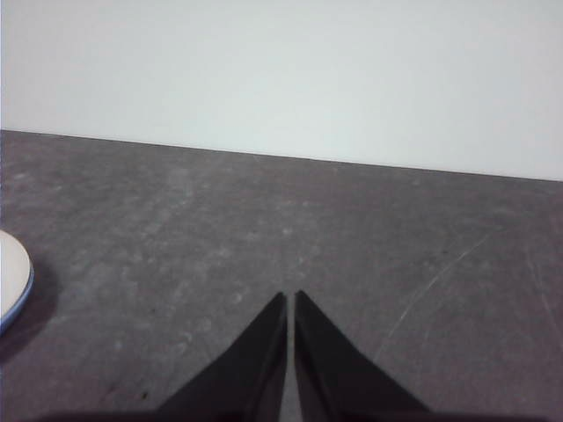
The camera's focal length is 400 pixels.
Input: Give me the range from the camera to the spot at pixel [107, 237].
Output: Looks like 45 centimeters.
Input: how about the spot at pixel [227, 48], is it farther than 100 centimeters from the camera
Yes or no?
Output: No
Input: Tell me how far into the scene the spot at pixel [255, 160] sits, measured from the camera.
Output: The spot at pixel [255, 160] sits about 72 centimeters away.
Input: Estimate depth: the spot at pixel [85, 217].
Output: Close to 49 centimeters.
